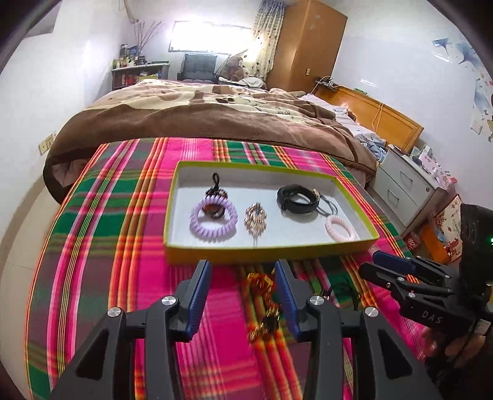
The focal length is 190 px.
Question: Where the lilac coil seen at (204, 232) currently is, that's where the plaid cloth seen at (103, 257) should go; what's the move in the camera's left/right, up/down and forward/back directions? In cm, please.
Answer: right by 10.6 centimetres / up by 2.6 centimetres / forward by 4.8 centimetres

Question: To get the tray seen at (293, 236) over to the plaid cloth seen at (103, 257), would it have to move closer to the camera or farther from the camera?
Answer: closer

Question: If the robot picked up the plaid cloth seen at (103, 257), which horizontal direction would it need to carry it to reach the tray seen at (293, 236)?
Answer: right

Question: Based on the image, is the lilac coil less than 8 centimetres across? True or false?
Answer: true

